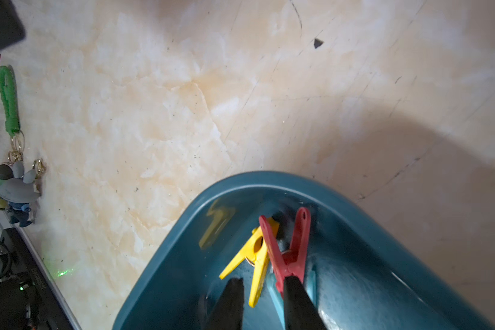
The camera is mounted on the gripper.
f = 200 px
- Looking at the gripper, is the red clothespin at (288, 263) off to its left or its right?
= right
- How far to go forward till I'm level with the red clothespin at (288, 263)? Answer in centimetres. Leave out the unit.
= 1.9
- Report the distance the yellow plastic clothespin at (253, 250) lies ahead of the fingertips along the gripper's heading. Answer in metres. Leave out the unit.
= 0.035
